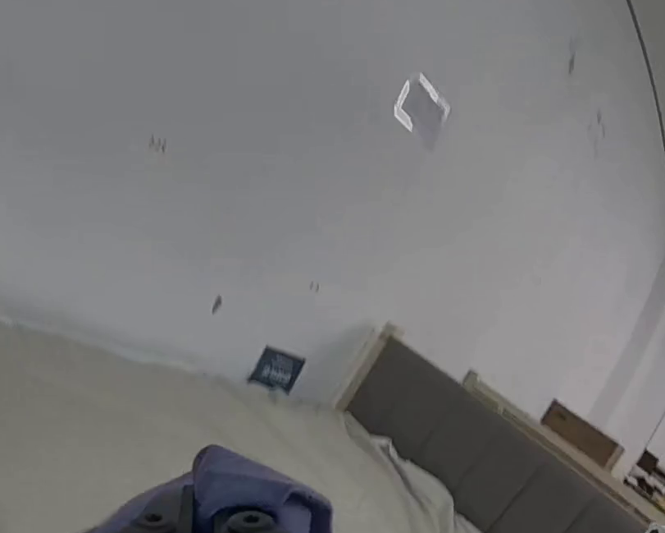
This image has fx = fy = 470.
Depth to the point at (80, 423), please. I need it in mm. The depth of the point at (80, 423) is 609 mm.
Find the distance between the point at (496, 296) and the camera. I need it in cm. From the viewpoint of this photo, the point at (496, 296) is 205.7 cm away.
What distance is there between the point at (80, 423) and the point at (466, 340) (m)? The point at (80, 423) and the point at (466, 340) sit about 1.732 m from each other.
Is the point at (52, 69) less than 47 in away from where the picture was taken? yes
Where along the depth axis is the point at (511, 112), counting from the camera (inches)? The point at (511, 112) is at a depth of 67.3 in.
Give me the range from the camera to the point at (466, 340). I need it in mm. The point at (466, 340) sits 2032 mm from the camera.
